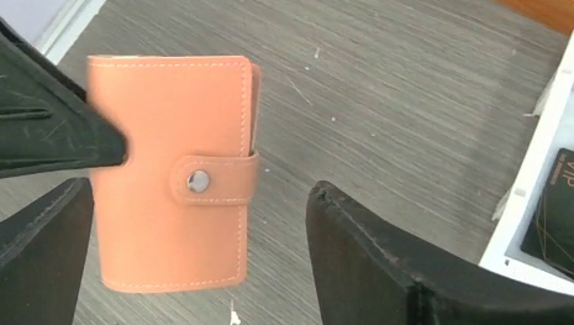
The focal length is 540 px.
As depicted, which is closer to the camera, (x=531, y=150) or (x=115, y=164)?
(x=115, y=164)

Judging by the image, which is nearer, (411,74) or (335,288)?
(335,288)

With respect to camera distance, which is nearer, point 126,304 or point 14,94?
point 14,94

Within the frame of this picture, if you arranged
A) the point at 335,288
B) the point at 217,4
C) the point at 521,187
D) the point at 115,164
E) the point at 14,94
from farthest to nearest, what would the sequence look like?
the point at 217,4
the point at 521,187
the point at 115,164
the point at 14,94
the point at 335,288

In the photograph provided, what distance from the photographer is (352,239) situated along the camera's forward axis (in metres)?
0.108

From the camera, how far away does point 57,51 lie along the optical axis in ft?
1.832

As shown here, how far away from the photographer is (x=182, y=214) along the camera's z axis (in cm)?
22.7

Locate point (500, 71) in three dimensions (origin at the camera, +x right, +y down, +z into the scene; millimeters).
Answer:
(172, -76, 463)

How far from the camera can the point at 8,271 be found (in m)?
0.084

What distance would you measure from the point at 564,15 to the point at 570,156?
110mm

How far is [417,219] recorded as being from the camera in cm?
44.2

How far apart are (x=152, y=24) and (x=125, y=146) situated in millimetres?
367

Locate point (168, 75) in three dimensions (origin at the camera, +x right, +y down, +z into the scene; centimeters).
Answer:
(-4.8, -3.5, 21.0)

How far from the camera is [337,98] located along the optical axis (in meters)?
0.482

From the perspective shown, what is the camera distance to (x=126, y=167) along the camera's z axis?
21.5 centimetres

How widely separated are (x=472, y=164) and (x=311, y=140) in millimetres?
128

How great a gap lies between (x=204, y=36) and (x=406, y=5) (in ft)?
0.632

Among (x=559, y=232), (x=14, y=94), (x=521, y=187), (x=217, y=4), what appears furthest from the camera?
(x=217, y=4)

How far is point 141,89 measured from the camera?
209 mm

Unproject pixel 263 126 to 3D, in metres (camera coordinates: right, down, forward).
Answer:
(-0.023, -0.033, 0.487)

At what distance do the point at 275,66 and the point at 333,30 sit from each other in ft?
0.205

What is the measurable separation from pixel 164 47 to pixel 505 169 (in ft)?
1.076

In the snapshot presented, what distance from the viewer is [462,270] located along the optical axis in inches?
3.59
